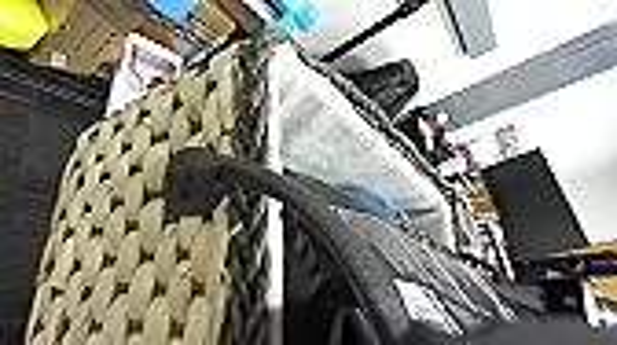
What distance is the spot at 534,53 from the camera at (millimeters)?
856 mm.
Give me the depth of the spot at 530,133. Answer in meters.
1.285 m.
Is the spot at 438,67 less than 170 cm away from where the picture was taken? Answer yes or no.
Yes.
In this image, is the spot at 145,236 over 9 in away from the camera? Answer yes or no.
No.
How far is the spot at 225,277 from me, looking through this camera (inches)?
4.5 in.
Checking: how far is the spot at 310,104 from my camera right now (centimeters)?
20.1 cm.
